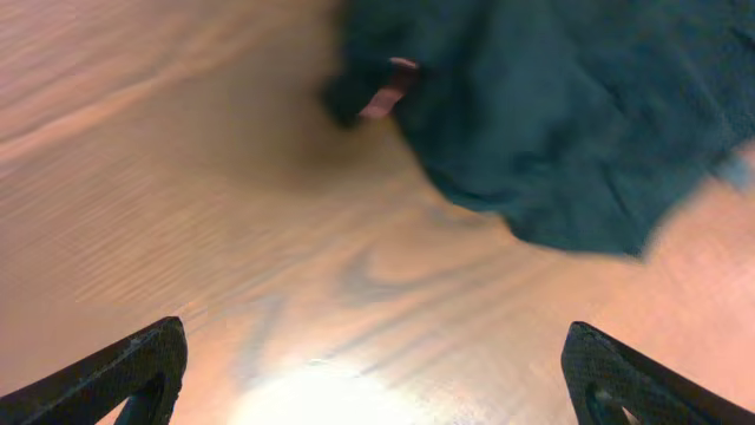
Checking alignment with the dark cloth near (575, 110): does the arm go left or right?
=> right
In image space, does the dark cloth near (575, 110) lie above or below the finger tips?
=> above
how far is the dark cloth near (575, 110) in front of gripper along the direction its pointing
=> about 8.7 in
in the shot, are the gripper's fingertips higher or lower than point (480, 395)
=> higher
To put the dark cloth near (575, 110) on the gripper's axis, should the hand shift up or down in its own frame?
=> up
